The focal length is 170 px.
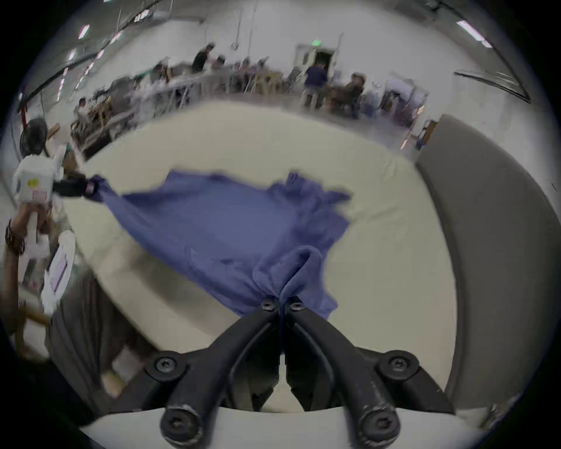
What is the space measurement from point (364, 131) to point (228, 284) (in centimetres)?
398.4

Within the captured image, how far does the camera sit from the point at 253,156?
60.0 centimetres

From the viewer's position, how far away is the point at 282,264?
230mm

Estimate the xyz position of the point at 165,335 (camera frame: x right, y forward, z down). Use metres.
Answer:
(-0.222, 0.223, 0.215)

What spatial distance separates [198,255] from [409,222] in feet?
2.258

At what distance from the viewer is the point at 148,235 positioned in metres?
0.292

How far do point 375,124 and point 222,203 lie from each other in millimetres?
5285

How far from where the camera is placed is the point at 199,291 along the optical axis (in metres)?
0.293

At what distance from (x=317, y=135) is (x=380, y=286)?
83.1 cm

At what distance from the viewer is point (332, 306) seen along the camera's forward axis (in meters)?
0.304

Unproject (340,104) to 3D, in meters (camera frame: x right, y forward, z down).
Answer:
(1.447, 3.137, -2.882)

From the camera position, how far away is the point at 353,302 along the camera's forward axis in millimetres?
317

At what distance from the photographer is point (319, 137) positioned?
0.836m

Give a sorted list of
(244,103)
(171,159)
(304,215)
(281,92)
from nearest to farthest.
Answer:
(304,215) < (171,159) < (244,103) < (281,92)

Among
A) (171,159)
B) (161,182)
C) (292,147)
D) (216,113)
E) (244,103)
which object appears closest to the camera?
(161,182)

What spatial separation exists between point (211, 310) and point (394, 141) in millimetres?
4785

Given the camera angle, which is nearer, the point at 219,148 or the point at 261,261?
the point at 261,261

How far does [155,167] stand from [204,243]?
512mm

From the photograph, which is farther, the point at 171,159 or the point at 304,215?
the point at 171,159

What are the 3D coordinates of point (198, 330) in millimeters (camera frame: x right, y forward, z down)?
(-154, 247, 200)

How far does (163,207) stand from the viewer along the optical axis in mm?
301

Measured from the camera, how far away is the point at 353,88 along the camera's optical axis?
8.572 feet

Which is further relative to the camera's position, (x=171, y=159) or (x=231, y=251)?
(x=171, y=159)
